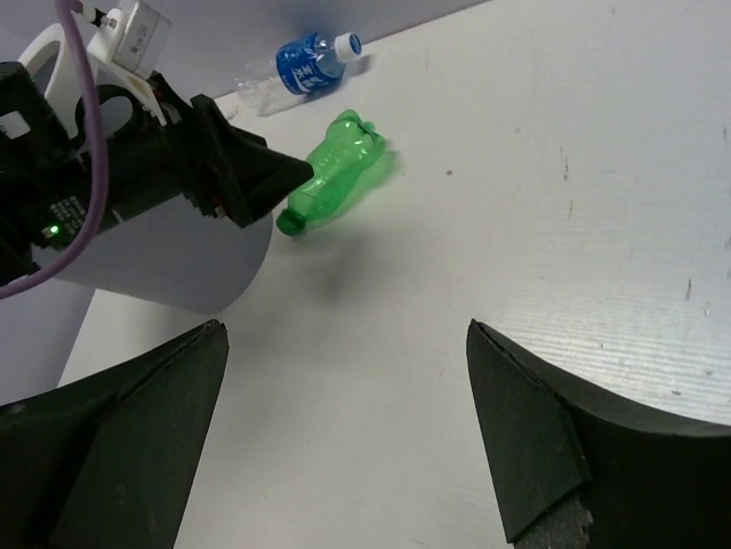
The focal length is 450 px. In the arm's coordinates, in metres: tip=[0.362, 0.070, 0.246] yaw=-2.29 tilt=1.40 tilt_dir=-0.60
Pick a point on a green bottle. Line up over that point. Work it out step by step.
Green bottle: pixel (351, 148)
Spot straight below the gripper: (540, 427)
Error right in the image ≈ -0.122 m
Error up in the image ≈ 0.272 m
Image right, in the arm's axes = (cos(yaw), sin(yaw)) = (cos(-2.29), sin(-2.29)) = (-0.659, -0.752)
Image up, in the arm's axes = (-sin(yaw), cos(yaw)) = (0.752, -0.659)
Move = error right × image right + error up × image up = -0.122 × (-0.659, -0.752) + 0.272 × (0.752, -0.659) = (0.285, -0.088) m
Target = tip + move = (0.362, 0.070) + (0.285, -0.088) = (0.647, -0.018) m
Length of the move = √(0.285² + (-0.088)²) = 0.298 m
Lined up already (within 0.02 m)? 0.298 ≥ 0.02, so no
